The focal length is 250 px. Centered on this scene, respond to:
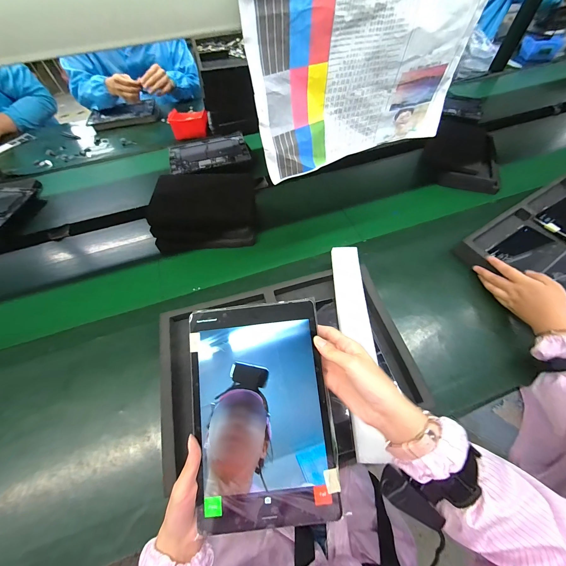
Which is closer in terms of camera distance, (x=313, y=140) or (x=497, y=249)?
(x=313, y=140)

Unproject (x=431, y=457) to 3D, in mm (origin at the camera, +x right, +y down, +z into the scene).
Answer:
(146, 171, 244)

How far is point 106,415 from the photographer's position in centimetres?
43.9

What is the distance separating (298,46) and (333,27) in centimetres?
4.0

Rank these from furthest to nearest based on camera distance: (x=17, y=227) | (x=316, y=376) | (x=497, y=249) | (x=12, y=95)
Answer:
(x=12, y=95)
(x=17, y=227)
(x=497, y=249)
(x=316, y=376)

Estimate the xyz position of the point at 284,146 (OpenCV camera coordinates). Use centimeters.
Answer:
(0.2, -18.3, 33.3)

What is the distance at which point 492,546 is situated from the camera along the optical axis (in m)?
0.225

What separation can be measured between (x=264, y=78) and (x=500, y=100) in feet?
5.110

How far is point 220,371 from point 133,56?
52.78 inches

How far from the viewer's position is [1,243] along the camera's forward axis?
615 mm

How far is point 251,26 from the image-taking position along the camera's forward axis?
24.1 cm

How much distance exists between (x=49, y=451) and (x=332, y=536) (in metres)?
0.475

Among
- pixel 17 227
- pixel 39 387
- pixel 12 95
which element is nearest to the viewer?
pixel 39 387

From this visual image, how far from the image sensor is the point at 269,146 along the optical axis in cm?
32.4

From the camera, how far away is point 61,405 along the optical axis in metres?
0.449

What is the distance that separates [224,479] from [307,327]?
19.7 cm

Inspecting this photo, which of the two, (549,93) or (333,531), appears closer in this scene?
(333,531)

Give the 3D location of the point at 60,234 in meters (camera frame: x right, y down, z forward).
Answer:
(-0.604, -0.132, 0.676)

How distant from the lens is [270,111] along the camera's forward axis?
30.2cm

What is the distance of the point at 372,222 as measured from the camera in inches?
26.84

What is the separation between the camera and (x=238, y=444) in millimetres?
294

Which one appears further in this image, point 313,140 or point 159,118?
point 159,118

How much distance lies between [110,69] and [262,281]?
1.187 metres
